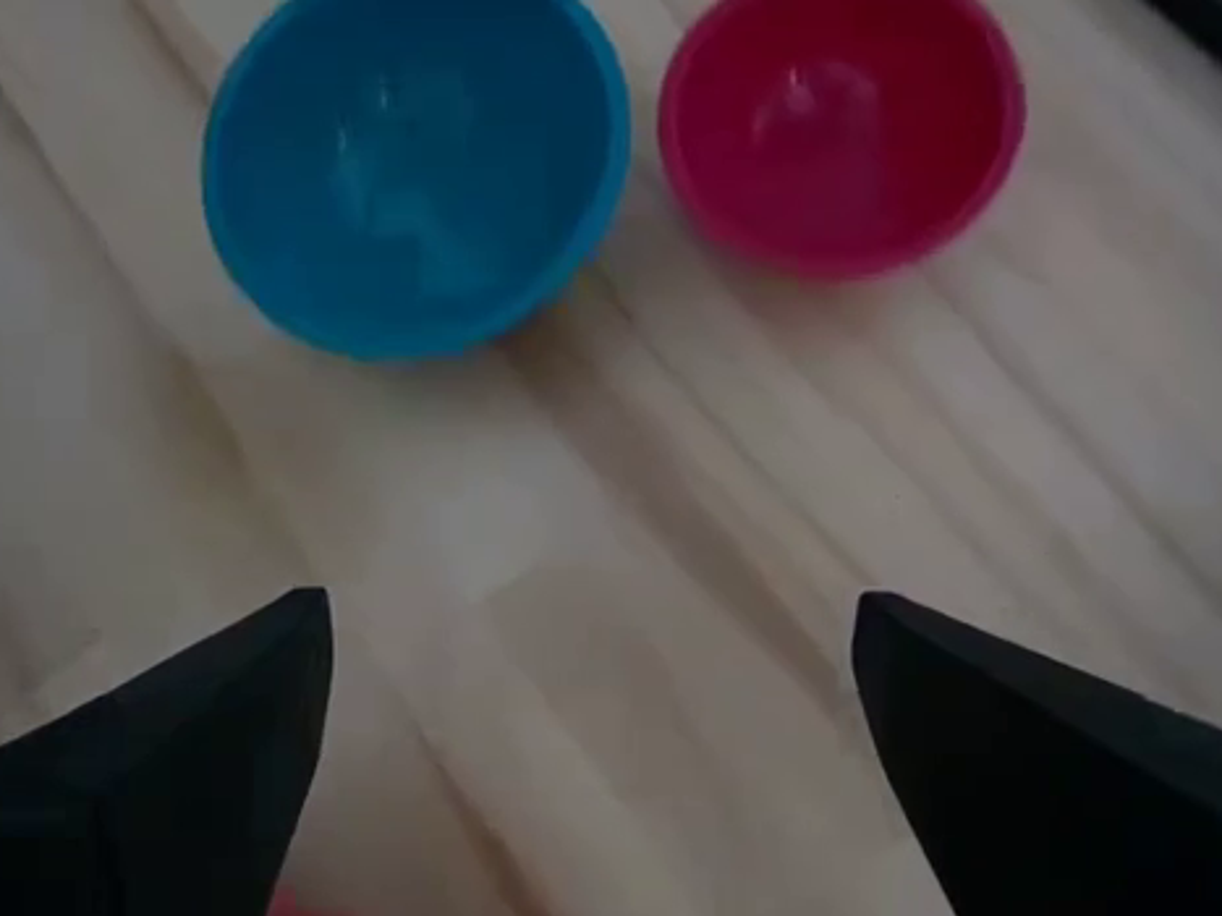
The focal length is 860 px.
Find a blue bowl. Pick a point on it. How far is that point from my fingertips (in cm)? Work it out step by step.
Where the fingertips would meet: pixel (596, 622), depth ≈ 10.9 cm
Blue bowl: pixel (414, 145), depth ≈ 34.9 cm
Ahead = object depth − fingertip depth = 34.9 − 10.9 = 24.0 cm
Right of the fingertips ≈ -5.1 cm
Down from the fingertips ≈ -15.4 cm
Straight-line distance = √(ahead² + right² + down²) = √(24.0² + (-5.1)² + (-15.4)²) = 29.0 cm
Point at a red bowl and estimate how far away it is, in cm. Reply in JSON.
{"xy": [838, 121], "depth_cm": 31.4}
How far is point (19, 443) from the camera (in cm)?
37.5
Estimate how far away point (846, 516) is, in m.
0.31
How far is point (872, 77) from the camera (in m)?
0.30
